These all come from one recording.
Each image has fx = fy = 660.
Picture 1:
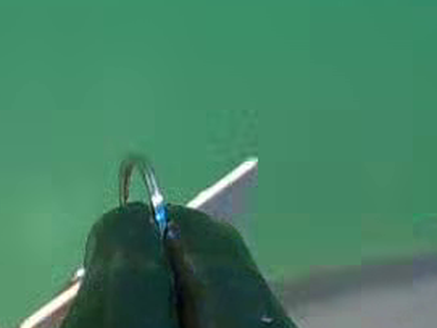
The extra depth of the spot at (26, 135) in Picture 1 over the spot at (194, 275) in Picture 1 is 11.4 centimetres.
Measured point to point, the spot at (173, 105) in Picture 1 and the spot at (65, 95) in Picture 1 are 3.2 centimetres apart.
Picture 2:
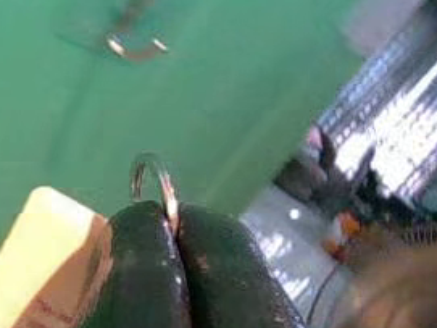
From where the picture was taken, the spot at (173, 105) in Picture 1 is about 19.6 centimetres away.
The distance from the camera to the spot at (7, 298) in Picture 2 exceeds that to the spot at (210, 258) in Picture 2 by 2.4 centimetres.
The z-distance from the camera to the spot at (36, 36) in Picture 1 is 17.6 centimetres.
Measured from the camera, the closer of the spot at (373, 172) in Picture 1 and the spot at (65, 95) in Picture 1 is the spot at (65, 95) in Picture 1.
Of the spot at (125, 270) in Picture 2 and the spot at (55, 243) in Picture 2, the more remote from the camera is the spot at (55, 243) in Picture 2.
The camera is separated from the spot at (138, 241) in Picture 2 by 8.2 centimetres.
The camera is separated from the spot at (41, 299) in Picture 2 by 10.0 centimetres.
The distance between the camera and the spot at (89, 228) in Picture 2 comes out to 10.3 centimetres.
